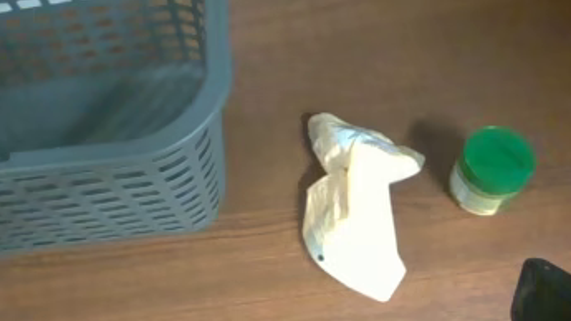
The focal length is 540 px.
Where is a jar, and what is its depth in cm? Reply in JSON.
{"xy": [494, 169], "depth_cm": 51.6}
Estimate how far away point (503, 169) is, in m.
0.515
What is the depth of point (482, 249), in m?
0.557
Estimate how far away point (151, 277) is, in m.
0.587
